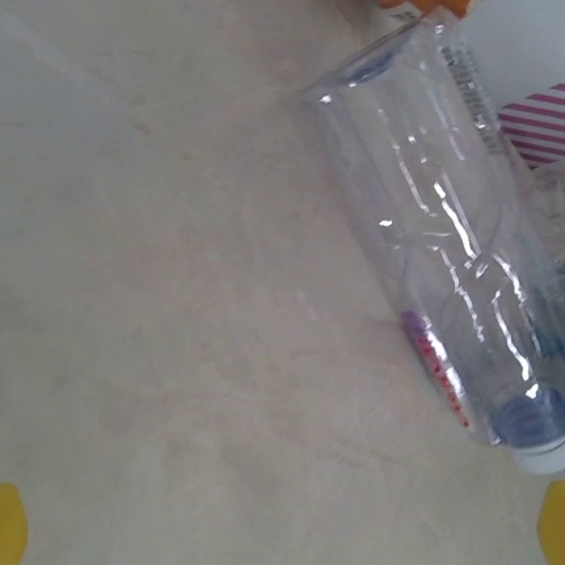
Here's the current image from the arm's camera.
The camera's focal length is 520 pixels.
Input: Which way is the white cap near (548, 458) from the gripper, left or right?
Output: It's right for the white cap near (548, 458).
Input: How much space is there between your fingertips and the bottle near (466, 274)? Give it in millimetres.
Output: approx 112 mm
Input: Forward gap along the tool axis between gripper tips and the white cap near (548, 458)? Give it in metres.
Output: About 0.093 m along the axis.
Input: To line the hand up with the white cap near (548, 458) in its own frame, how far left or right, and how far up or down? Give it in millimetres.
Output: Go 110 mm right and 71 mm down.
